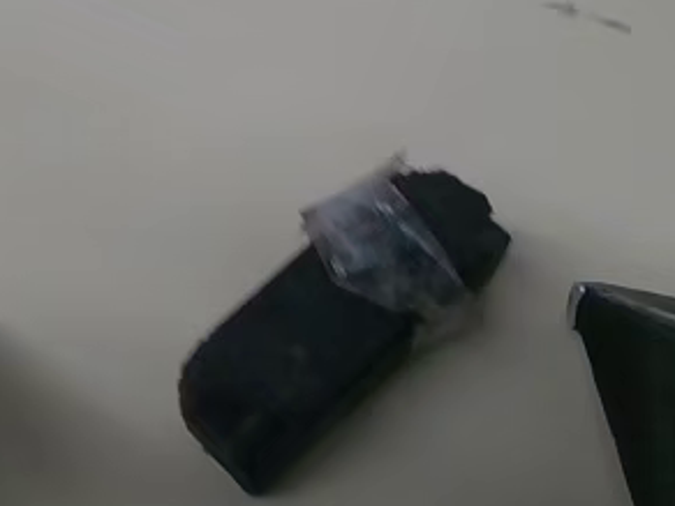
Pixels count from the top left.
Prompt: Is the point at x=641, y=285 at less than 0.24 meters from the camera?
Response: Yep.

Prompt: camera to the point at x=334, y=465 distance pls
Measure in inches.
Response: Depth: 3.9 inches.

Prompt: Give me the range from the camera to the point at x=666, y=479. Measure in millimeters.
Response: I'd estimate 90 millimeters.

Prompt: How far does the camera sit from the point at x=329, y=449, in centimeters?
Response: Roughly 10.1 centimeters.

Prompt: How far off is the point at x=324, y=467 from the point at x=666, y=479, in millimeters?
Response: I get 33 millimeters.

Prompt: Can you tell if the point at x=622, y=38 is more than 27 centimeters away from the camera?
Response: Nope.

